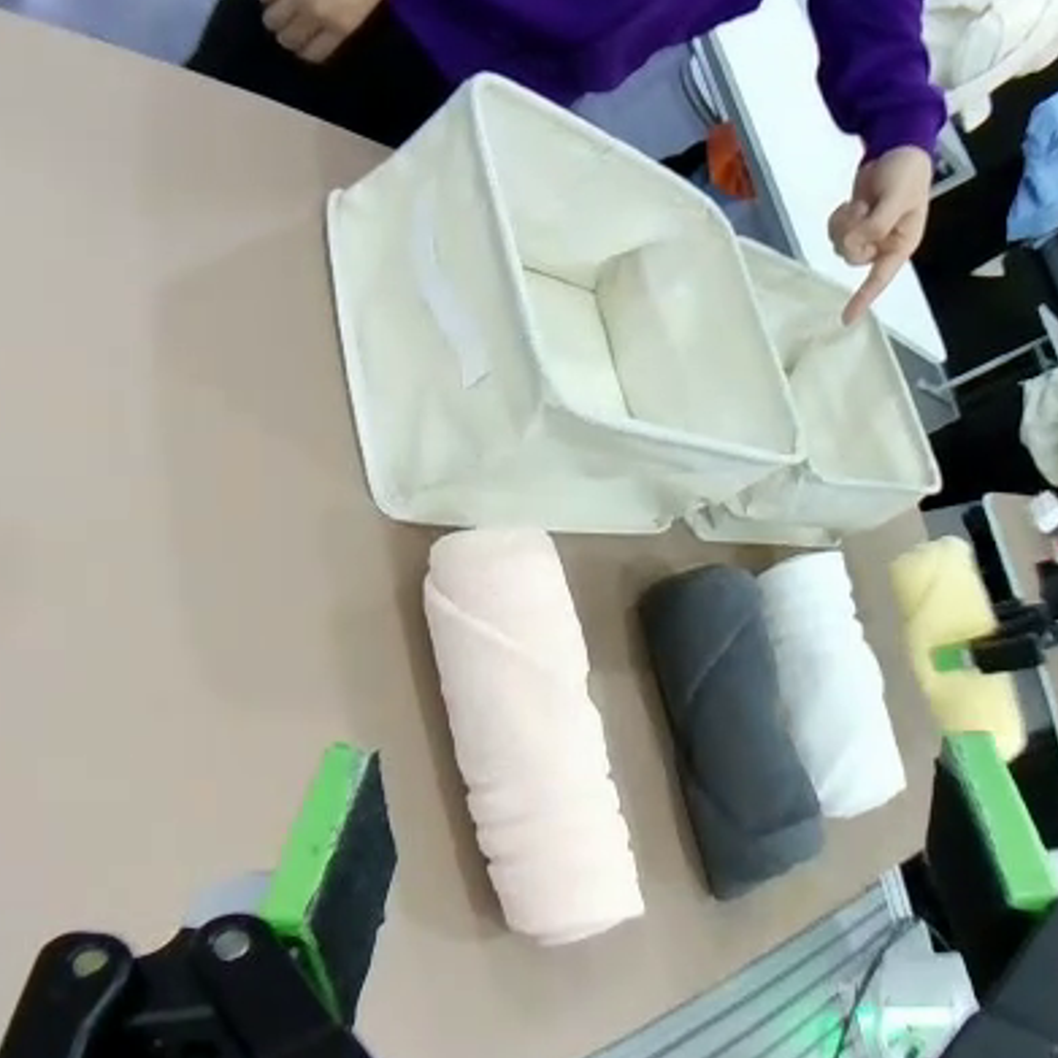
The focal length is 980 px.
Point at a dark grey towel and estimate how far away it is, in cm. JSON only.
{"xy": [742, 775], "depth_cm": 60.7}
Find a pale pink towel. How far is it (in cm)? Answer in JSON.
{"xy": [501, 618], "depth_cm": 48.7}
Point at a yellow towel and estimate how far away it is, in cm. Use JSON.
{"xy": [934, 577], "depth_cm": 84.3}
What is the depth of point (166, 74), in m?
0.504
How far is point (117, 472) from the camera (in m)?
0.403
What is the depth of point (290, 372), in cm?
51.0
